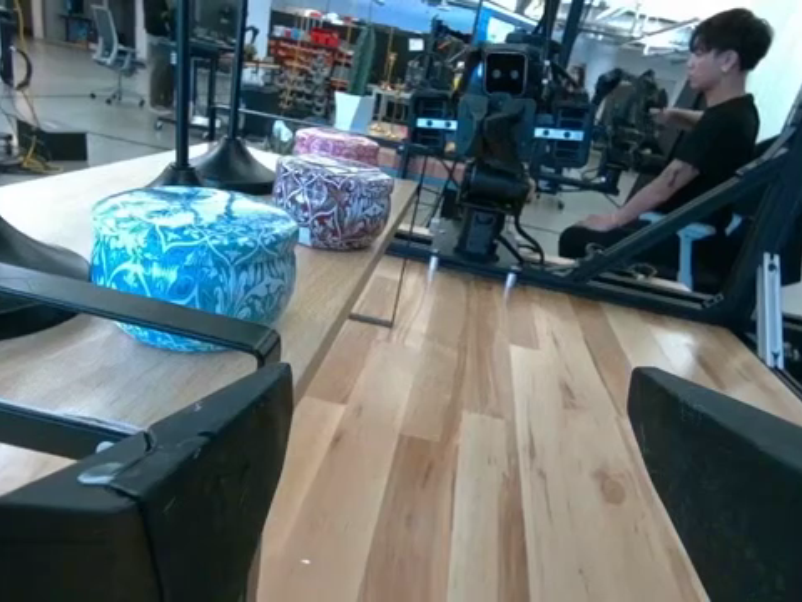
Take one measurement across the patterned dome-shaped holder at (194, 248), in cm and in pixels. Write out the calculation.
Physical size ~ 6.4 cm
Edge pixels: (92, 223), (294, 268)
Apparent size = sqrt((294 - 92)**2 + (268 - 223)**2) = 207 px
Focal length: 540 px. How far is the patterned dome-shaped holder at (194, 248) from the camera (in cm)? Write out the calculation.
Depth = focal length * physical size / apparent size = 540 * 6.4 / 207 = 16.7 cm
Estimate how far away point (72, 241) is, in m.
0.241
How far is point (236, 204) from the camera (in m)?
0.194
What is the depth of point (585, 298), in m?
0.759
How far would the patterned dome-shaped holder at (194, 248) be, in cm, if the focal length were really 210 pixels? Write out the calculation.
Depth = focal length * physical size / apparent size = 210 * 6.4 / 207 = 6.5 cm
